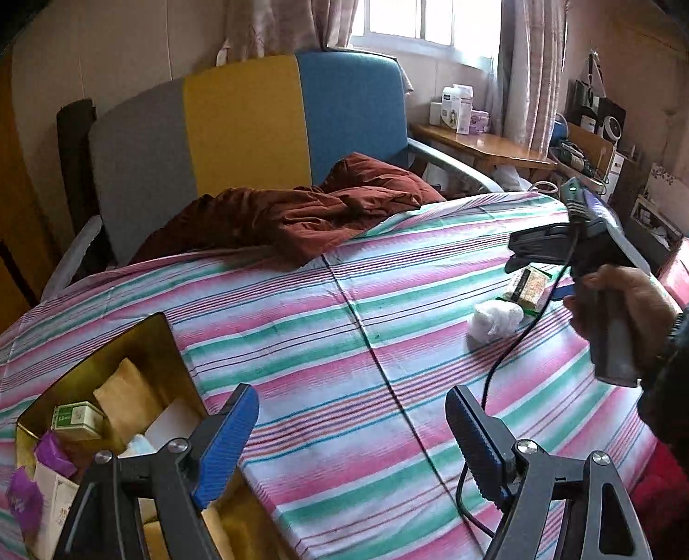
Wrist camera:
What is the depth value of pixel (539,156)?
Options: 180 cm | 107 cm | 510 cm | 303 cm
107 cm
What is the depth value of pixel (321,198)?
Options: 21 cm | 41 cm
41 cm
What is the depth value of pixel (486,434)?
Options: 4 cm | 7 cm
7 cm
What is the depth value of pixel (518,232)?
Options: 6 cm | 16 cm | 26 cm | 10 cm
26 cm
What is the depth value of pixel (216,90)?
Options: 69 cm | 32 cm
69 cm
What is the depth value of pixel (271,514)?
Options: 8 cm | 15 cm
15 cm
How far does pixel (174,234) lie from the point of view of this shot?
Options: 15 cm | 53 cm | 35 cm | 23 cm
53 cm
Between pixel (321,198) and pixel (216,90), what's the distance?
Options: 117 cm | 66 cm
66 cm
